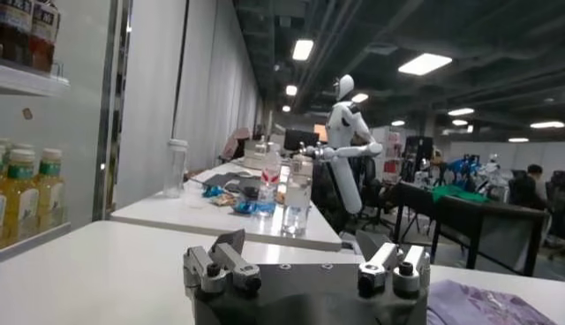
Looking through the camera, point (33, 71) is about 609 mm away.
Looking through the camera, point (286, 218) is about 765 mm away.
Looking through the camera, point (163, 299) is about 405 mm away.
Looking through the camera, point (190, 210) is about 847 mm away.
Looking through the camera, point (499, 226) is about 2017 mm away.
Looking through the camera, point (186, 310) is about 387 mm away.
